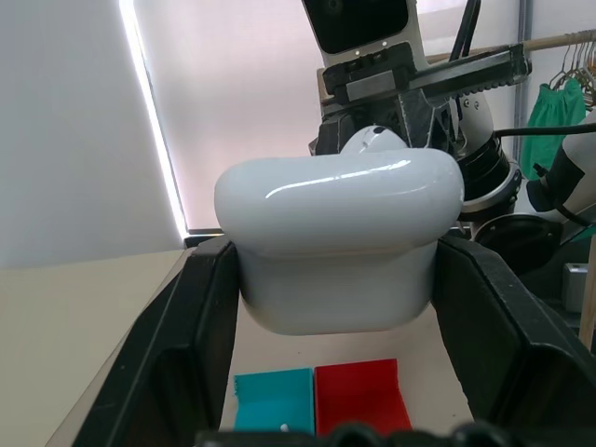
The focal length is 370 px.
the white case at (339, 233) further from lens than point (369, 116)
no
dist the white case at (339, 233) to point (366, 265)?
around 1.5 cm
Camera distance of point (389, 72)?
around 14.1 cm
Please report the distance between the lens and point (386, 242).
around 7.8 cm
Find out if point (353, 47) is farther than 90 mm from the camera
yes
